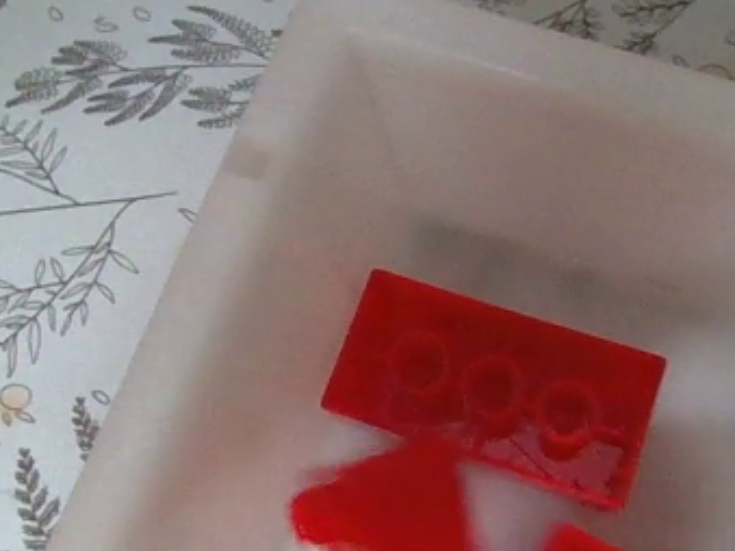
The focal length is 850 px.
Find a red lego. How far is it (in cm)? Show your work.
Position in the image: (547, 402)
Endpoints: (348, 337), (642, 435)
Apparent size = sqrt((642 - 348)^2 + (435 - 337)^2) = 310 px
Physical size: about 6.3 cm
Distance from the camera = focal length * physical size / apparent size = 850 * 6.3 / 310 = 17.3 cm
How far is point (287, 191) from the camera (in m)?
0.132
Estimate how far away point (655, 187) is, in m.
0.142
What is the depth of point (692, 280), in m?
0.171
